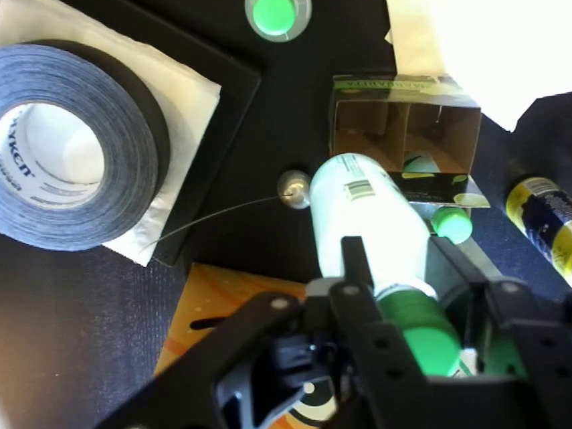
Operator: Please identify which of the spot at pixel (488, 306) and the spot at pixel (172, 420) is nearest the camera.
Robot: the spot at pixel (172, 420)
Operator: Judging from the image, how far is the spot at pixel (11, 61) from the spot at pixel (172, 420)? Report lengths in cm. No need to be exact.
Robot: 33 cm
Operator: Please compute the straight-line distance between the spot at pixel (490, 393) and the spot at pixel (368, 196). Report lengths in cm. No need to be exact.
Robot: 12 cm
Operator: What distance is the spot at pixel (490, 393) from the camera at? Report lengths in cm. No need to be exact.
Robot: 9 cm
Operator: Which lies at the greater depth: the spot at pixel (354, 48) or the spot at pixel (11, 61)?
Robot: the spot at pixel (354, 48)
